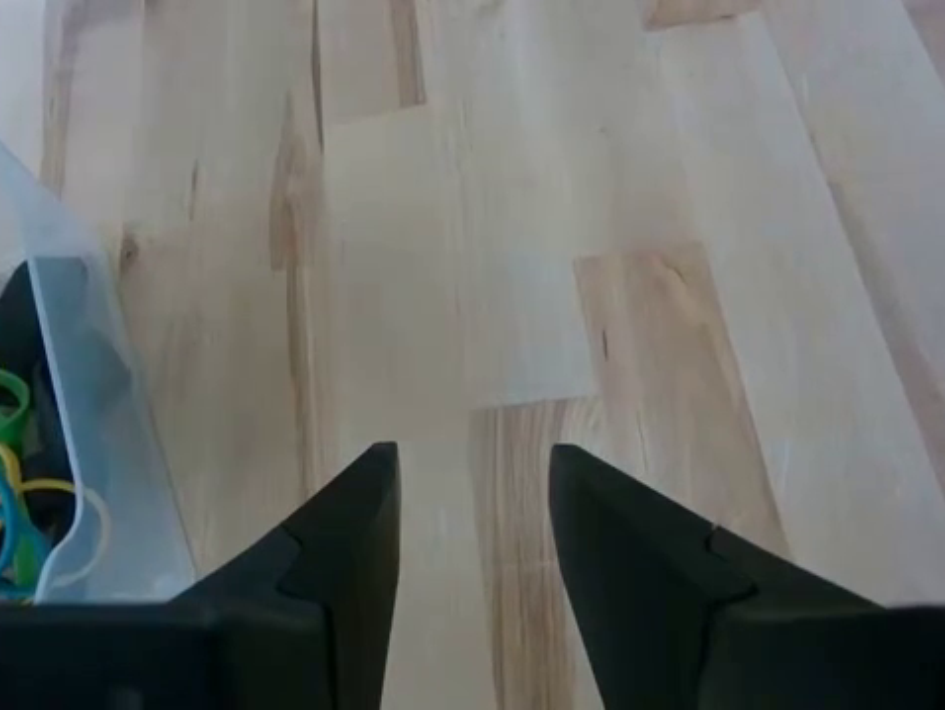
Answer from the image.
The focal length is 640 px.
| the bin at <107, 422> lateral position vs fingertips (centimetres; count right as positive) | -12.4 |
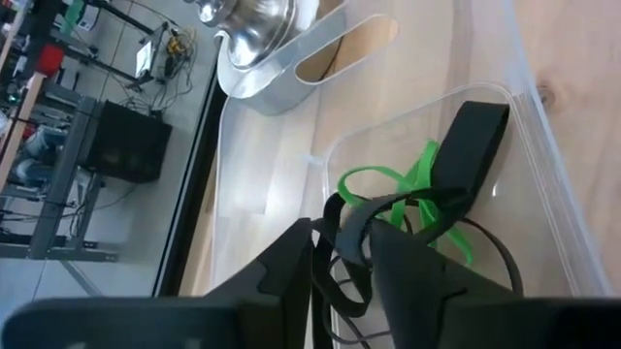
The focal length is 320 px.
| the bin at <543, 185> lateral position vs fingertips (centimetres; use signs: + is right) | +9.2 |
